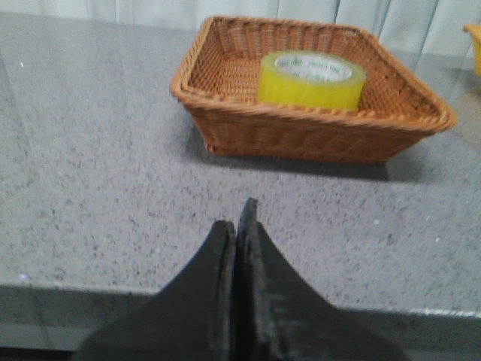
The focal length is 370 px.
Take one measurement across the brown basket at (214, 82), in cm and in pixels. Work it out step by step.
Actual size ≈ 24.0 cm
Opposite edges: (171, 82), (439, 98)
Size in the image = √((439 − 171)² + (98 − 82)²) = 268 px
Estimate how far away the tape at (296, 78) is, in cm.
37.4
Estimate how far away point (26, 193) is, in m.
0.28
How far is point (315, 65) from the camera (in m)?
0.43
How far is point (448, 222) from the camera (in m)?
0.29
